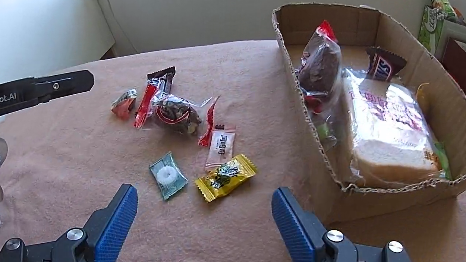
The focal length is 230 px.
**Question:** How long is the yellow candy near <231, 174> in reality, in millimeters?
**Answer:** 47 mm.

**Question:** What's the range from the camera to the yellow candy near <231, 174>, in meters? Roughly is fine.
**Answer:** 0.18 m.

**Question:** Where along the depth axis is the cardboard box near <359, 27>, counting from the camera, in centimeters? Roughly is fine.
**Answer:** 25 cm.

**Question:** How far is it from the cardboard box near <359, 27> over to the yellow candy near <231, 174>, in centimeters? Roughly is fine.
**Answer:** 28 cm.

